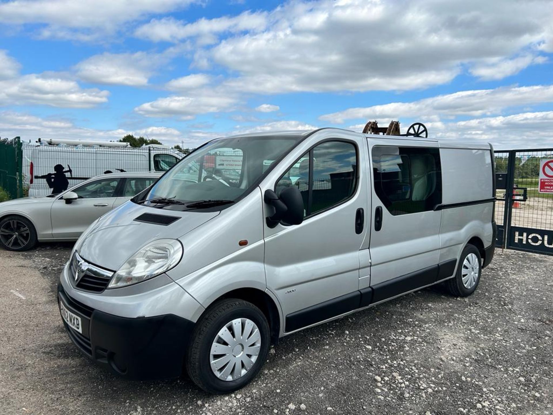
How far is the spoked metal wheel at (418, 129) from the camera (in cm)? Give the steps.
Edges: (405, 133), (428, 133)
True size ≈ 33.3 cm
Size in pixels = 428 − 405 = 23 px
Focal length ≈ 410 px
Depth = focal length × true size / size in pixels = 410 × 33.3 / 23 = 593.6 cm
